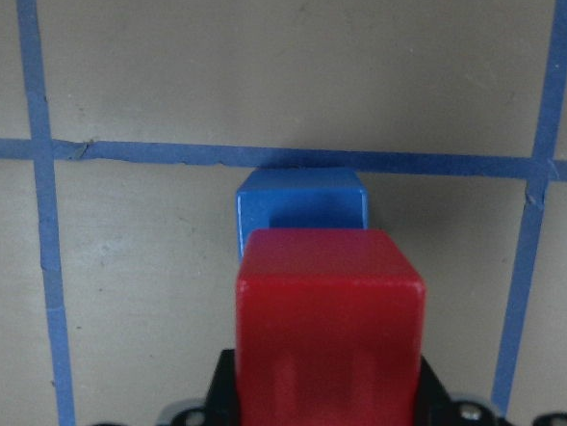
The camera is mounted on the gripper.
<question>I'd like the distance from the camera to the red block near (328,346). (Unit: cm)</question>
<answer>11.7 centimetres.</answer>
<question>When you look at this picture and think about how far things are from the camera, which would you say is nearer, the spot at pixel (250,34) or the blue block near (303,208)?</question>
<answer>The blue block near (303,208).</answer>
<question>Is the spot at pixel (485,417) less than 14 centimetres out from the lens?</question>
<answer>Yes.</answer>
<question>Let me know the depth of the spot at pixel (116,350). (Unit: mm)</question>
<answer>243 millimetres.</answer>
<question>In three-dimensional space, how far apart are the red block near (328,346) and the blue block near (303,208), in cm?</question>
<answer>6.2 centimetres.</answer>
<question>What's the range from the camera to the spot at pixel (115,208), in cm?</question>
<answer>22.3 centimetres.</answer>
